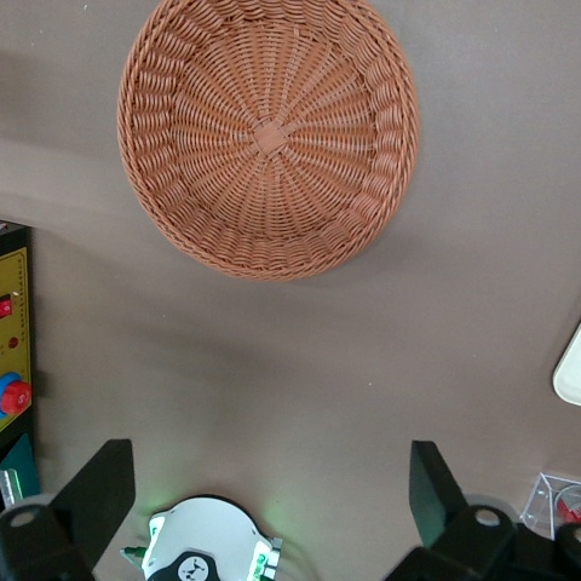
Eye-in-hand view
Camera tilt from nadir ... 22°
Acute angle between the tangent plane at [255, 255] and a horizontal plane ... 60°
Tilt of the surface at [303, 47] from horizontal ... 1°
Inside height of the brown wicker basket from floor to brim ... 0.04 m
